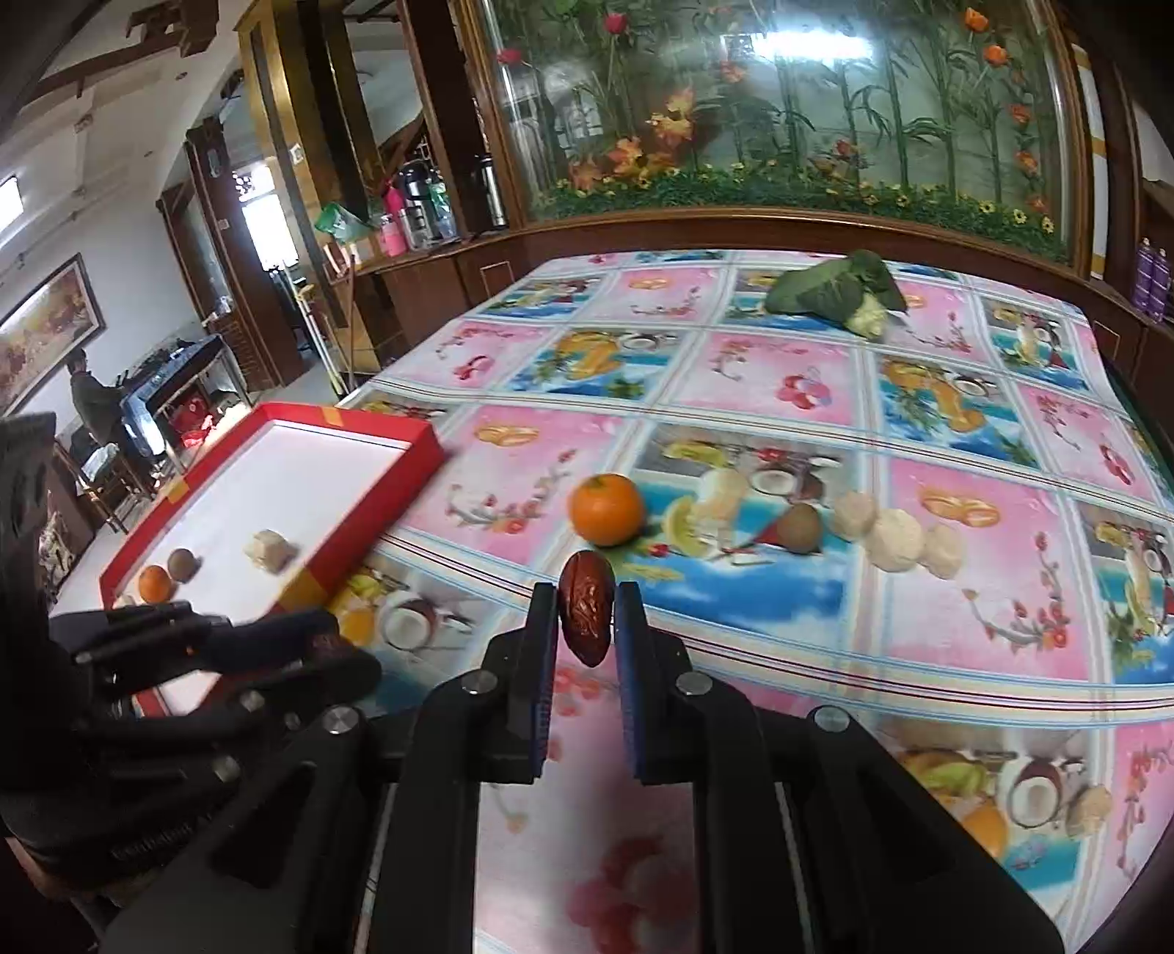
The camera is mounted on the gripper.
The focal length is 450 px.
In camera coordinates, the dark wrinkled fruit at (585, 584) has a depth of 4.7in.
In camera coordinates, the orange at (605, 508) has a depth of 8.0in.
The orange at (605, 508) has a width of 1.3in.
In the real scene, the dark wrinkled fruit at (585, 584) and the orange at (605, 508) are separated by 3.4in, point to point.
